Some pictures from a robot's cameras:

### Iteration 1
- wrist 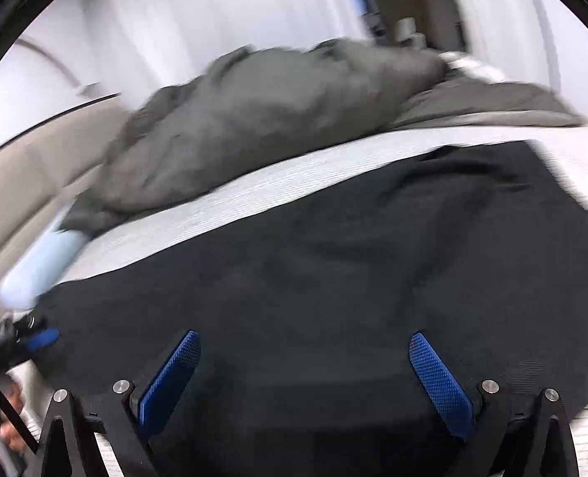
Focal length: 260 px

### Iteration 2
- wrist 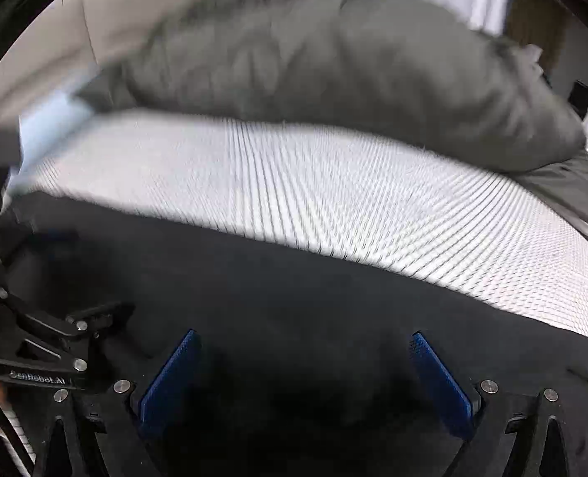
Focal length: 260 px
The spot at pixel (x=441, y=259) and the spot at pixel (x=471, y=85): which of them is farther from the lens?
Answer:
I'd go with the spot at pixel (x=471, y=85).
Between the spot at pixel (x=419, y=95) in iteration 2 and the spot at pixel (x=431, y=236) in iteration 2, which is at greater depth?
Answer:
I'd go with the spot at pixel (x=419, y=95) in iteration 2.
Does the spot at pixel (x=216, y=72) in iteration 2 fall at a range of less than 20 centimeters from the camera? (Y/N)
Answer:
N
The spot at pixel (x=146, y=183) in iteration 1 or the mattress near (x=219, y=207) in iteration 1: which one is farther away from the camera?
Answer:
The more distant is the spot at pixel (x=146, y=183) in iteration 1.
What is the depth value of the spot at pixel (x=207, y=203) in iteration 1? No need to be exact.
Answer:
The camera is 48 centimeters from the spot at pixel (x=207, y=203) in iteration 1.
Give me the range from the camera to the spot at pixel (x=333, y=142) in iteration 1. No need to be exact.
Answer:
49 centimeters, roughly.
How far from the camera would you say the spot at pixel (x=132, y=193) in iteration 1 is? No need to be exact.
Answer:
The camera is 58 centimeters from the spot at pixel (x=132, y=193) in iteration 1.
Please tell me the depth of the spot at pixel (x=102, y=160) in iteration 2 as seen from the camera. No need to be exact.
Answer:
I'd say 32 centimeters.
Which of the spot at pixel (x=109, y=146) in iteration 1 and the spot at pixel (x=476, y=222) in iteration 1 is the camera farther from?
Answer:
My answer is the spot at pixel (x=109, y=146) in iteration 1.
